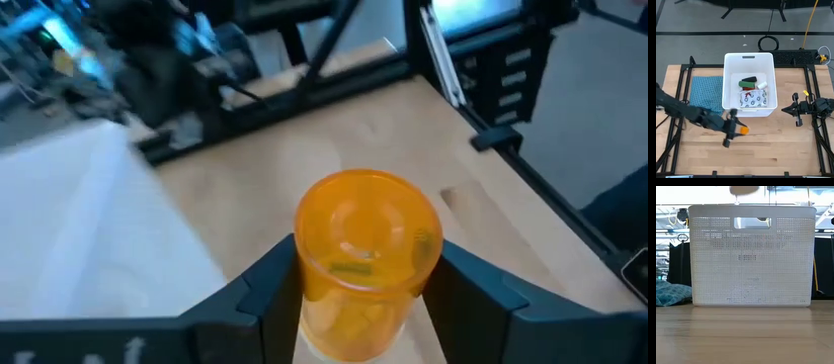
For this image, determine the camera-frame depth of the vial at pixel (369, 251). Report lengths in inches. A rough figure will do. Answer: 4
